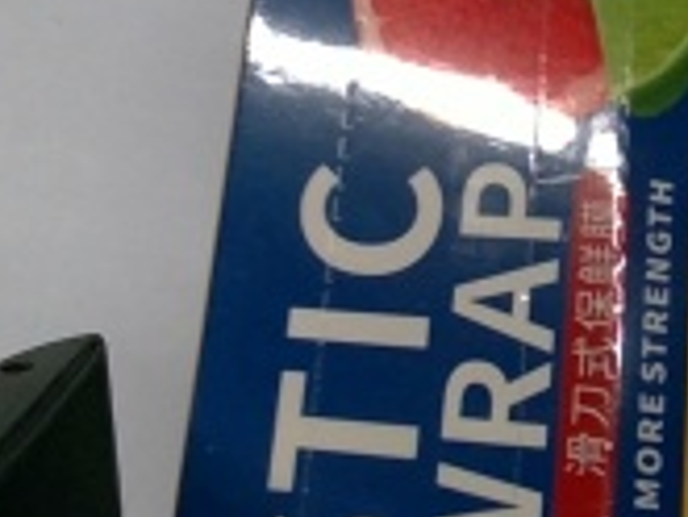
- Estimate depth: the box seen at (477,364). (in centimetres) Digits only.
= 8.8
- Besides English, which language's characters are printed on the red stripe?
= Chinese
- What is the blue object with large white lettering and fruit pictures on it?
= a box of plastic wrap
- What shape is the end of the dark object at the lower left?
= It is wedge-like, with a slanted top edge and a corner at its upper right.
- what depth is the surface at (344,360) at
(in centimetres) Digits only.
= 9.0
